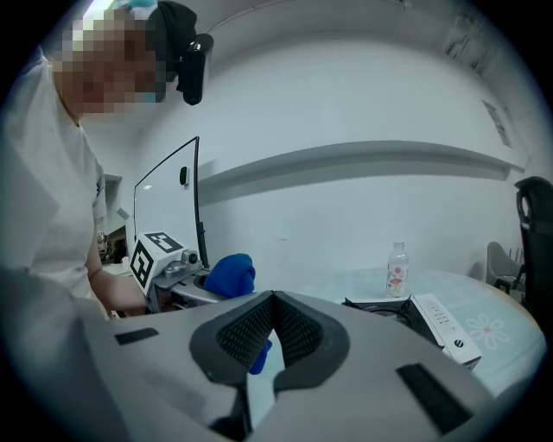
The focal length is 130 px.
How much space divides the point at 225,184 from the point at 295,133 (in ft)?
2.10

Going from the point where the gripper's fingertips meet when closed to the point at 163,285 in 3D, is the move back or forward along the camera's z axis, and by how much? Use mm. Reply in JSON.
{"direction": "forward", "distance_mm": 21}

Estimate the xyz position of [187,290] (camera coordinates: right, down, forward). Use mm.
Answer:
(-116, 86, 141)

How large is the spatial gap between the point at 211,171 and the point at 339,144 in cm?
82.6

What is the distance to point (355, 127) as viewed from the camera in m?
0.54

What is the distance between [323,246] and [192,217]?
80.7cm

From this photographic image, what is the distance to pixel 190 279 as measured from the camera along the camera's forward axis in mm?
166

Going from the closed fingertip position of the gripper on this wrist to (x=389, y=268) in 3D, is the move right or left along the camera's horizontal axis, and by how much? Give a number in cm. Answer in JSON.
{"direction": "right", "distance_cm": 39.7}

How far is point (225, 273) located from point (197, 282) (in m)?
0.05

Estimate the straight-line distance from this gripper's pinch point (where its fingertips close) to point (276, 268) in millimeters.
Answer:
809

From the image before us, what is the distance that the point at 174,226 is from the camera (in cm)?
74.4

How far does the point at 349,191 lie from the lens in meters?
0.71

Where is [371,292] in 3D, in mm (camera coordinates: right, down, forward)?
(418, 296, 459)

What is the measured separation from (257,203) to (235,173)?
259 mm

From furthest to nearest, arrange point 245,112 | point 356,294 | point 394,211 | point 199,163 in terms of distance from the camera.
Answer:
point 199,163 → point 245,112 → point 394,211 → point 356,294

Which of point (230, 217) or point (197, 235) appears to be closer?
point (197, 235)

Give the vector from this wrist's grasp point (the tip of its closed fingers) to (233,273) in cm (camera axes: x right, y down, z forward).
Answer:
(-4.8, 0.9, 5.0)

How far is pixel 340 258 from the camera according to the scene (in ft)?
2.45

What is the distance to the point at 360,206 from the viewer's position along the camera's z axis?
2.291ft

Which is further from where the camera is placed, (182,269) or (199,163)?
(199,163)

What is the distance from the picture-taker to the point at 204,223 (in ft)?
3.45

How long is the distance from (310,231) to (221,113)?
3.658 feet

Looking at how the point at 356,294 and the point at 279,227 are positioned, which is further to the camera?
the point at 279,227

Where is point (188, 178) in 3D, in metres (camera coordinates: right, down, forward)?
(-0.535, -0.284, 0.684)

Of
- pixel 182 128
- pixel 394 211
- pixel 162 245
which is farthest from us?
pixel 182 128

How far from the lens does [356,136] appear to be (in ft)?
1.79

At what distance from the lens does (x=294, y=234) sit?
0.83m
